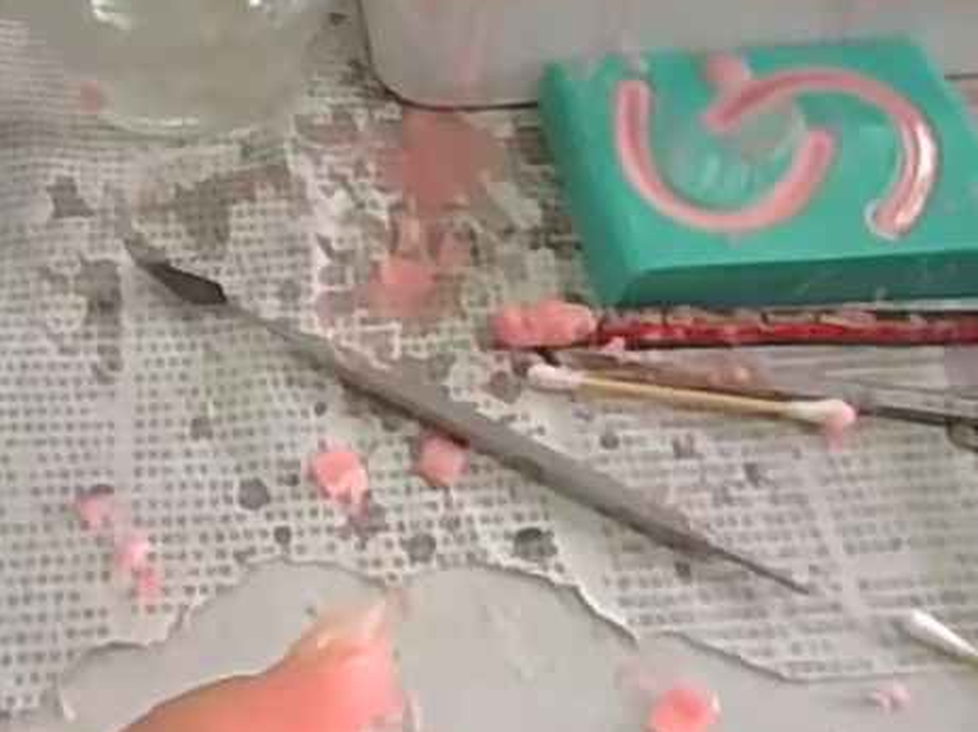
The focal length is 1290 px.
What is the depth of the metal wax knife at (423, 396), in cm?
29.9
